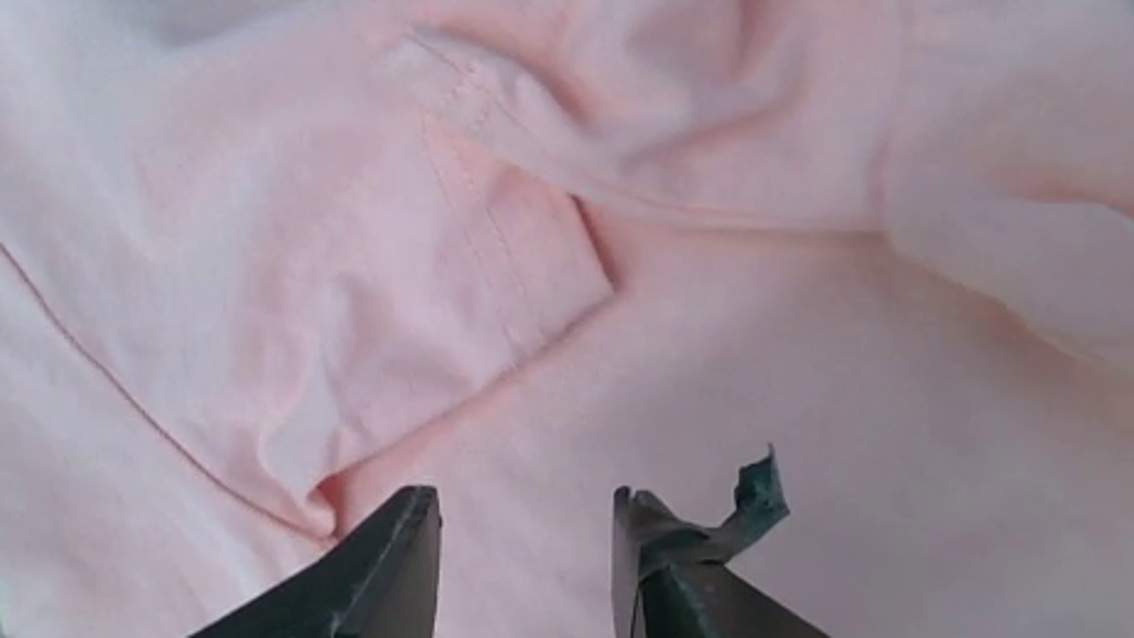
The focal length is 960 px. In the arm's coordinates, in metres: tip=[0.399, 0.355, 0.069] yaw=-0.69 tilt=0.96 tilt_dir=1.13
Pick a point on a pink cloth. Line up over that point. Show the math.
Pink cloth: at (217, 155)
Going straight down, the gripper lands at: (610, 496)
Offset right in the picture ≈ -0.098 m
Offset up in the picture ≈ 0.080 m
Picture right, in the arm's axes = (cos(yaw), sin(yaw)) = (cos(-0.69), sin(-0.69)) = (0.771, -0.637)
Picture up, in the arm's axes = (-sin(yaw), cos(yaw)) = (0.637, 0.771)
Move = offset right · picture right + offset up · picture up = -0.098 · (0.771, -0.637) + 0.080 · (0.637, 0.771) = (-0.025, 0.124) m
Target = tip + move = (0.399, 0.355) + (-0.025, 0.124) = (0.374, 0.479) m
Length of the move = √((-0.025)² + 0.124²) = 0.126 m
Already lined up (within 0.02 m)? 0.126 ≥ 0.02, so no
